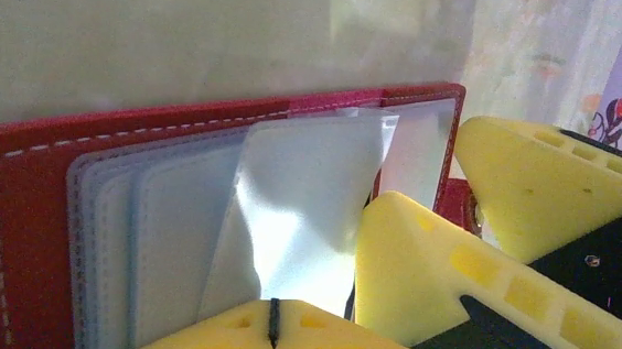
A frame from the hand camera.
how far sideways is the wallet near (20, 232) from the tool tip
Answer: 3.3 centimeters left.
